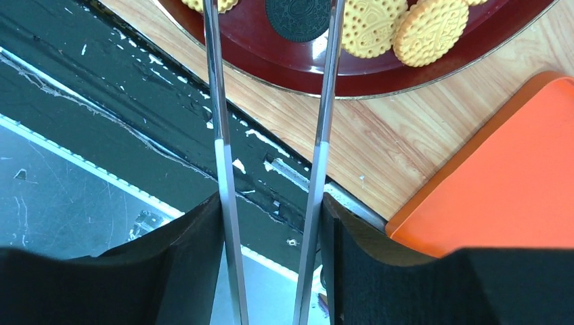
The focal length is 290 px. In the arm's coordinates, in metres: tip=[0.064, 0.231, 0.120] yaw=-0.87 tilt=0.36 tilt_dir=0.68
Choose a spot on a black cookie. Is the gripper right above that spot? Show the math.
Black cookie: at (298, 17)
Spot straight below the gripper: (276, 121)
Gap right in the image ~ 0.016 m
Gap up in the image ~ 0.079 m
Image right, in the arm's axes = (cos(yaw), sin(yaw)) = (cos(-0.87), sin(-0.87)) = (0.645, -0.764)
Image up, in the arm's axes = (-sin(yaw), cos(yaw)) = (0.764, 0.645)
Move = gap right * image right + gap up * image up = 0.016 * (0.645, -0.764) + 0.079 * (0.764, 0.645) = (0.071, 0.039) m
Target = tip + move = (0.064, 0.231) + (0.071, 0.039) = (0.135, 0.270) m
Length of the move = sqrt(0.071**2 + 0.039**2) = 0.081 m
Lined up (within 0.02 m)? 0.081 >= 0.02, so no
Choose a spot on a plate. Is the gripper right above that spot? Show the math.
Plate: at (283, 62)
Spot straight below the gripper: (276, 121)
Gap right in the image ~ 0.006 m
Gap up in the image ~ 0.049 m
Image right, in the arm's axes = (cos(yaw), sin(yaw)) = (cos(-0.87), sin(-0.87)) = (0.645, -0.764)
Image up, in the arm's axes = (-sin(yaw), cos(yaw)) = (0.764, 0.645)
Move = gap right * image right + gap up * image up = 0.006 * (0.645, -0.764) + 0.049 * (0.764, 0.645) = (0.041, 0.027) m
Target = tip + move = (0.064, 0.231) + (0.041, 0.027) = (0.105, 0.258) m
Length of the move = sqrt(0.041**2 + 0.027**2) = 0.049 m
Lined up (within 0.02 m)? 0.049 >= 0.02, so no
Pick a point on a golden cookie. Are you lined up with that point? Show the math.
Golden cookie: at (431, 30)
Spot straight below the gripper: (276, 121)
Gap right in the image ~ 0.100 m
Gap up in the image ~ 0.072 m
Image right, in the arm's axes = (cos(yaw), sin(yaw)) = (cos(-0.87), sin(-0.87)) = (0.645, -0.764)
Image up, in the arm's axes = (-sin(yaw), cos(yaw)) = (0.764, 0.645)
Move = gap right * image right + gap up * image up = 0.100 * (0.645, -0.764) + 0.072 * (0.764, 0.645) = (0.120, -0.030) m
Target = tip + move = (0.064, 0.231) + (0.120, -0.030) = (0.184, 0.201) m
Length of the move = sqrt(0.120**2 + (-0.030)**2) = 0.124 m
Lined up (within 0.02 m)? 0.124 >= 0.02, so no
